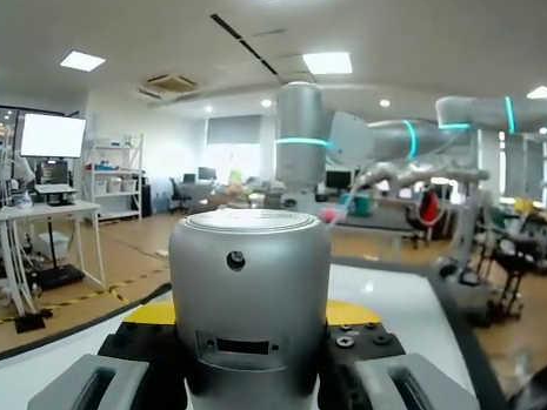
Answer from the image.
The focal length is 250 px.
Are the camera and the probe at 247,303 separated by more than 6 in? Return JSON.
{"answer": false}
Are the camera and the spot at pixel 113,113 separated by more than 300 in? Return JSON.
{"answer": false}
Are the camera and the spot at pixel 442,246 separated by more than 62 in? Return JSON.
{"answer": true}
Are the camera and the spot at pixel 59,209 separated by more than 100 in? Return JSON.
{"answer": false}
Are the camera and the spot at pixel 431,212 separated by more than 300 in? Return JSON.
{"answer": false}
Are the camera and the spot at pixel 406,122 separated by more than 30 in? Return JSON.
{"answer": false}
